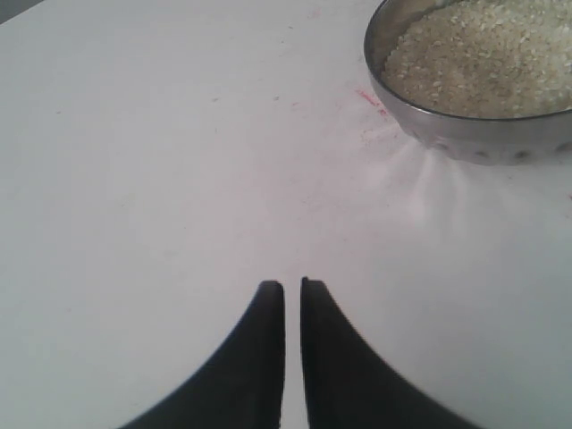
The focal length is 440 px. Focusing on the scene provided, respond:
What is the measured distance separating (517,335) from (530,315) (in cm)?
1.6

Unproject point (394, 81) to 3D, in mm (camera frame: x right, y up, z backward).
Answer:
(91, 94, -366)

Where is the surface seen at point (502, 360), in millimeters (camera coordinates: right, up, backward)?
(124, -94, -252)

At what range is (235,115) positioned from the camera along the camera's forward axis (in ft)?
1.510

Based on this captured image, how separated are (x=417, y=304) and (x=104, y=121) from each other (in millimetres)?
404

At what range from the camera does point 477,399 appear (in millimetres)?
241

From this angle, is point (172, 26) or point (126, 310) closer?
point (126, 310)

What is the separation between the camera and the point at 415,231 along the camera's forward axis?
1.069ft

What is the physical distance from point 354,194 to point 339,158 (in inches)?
1.70

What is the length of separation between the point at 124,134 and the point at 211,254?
21.0 cm

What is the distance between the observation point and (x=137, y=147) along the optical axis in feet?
1.543

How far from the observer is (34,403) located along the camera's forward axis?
31.0 centimetres

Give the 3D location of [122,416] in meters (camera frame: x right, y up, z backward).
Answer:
(-0.103, -0.142, -0.285)

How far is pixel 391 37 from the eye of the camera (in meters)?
0.384

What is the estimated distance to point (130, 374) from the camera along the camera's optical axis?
30.5 centimetres

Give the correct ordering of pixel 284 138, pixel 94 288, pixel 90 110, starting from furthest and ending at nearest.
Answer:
pixel 90 110 > pixel 284 138 > pixel 94 288

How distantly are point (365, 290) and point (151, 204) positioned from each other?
0.218m

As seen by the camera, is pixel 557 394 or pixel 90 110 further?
pixel 90 110

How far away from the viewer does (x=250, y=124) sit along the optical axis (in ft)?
1.466

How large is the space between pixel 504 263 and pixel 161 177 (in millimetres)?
307

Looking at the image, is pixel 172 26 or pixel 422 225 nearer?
pixel 422 225

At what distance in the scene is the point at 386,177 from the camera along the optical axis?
0.365 metres

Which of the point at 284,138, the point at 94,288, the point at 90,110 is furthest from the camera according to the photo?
the point at 90,110
